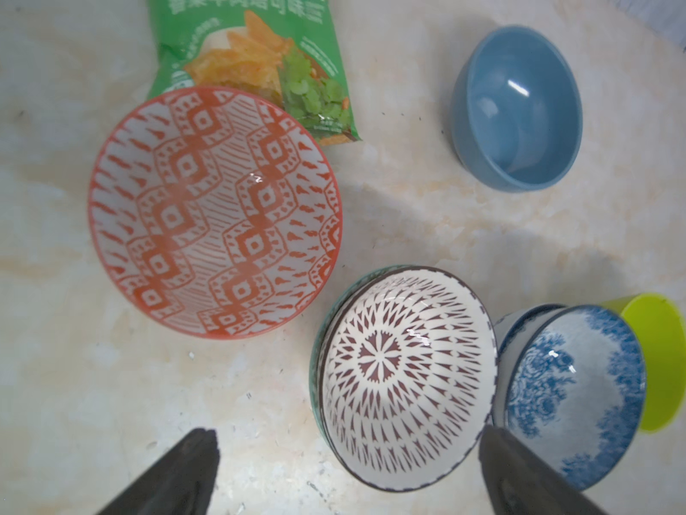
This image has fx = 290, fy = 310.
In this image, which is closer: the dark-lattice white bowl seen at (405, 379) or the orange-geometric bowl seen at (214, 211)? The orange-geometric bowl, I think.
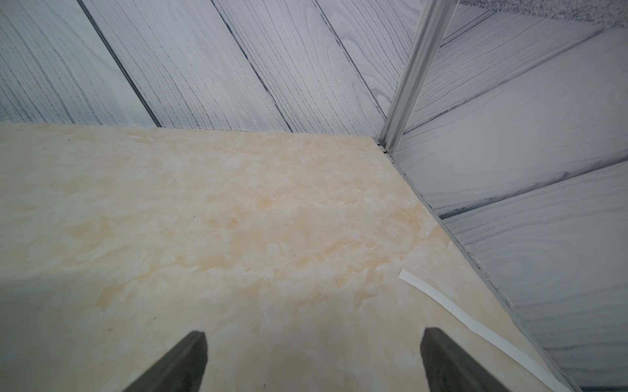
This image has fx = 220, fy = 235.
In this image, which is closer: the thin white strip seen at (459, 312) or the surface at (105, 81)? The thin white strip seen at (459, 312), I think.
